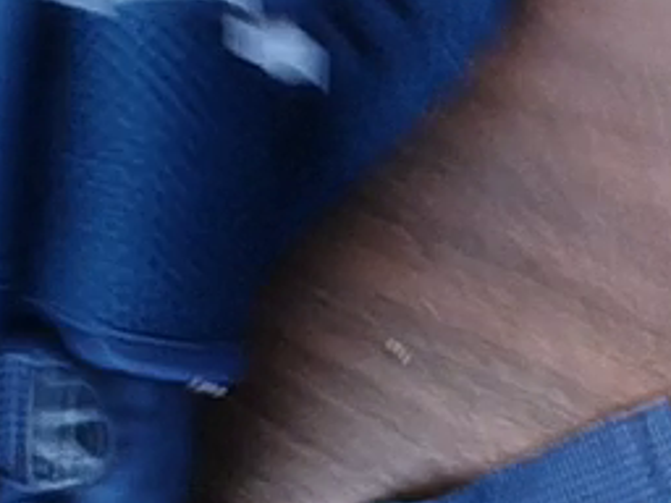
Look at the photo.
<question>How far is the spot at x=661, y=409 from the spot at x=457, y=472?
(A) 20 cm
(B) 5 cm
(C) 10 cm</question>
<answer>(B)</answer>
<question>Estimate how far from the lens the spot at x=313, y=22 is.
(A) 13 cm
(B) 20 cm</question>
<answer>(B)</answer>
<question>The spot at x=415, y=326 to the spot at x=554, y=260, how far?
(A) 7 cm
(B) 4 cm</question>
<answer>(B)</answer>
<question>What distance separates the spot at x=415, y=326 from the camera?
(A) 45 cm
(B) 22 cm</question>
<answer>(B)</answer>
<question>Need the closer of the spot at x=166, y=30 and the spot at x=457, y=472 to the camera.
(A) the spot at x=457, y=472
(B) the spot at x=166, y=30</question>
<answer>(B)</answer>
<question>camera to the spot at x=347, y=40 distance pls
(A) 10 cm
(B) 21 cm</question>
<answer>(B)</answer>
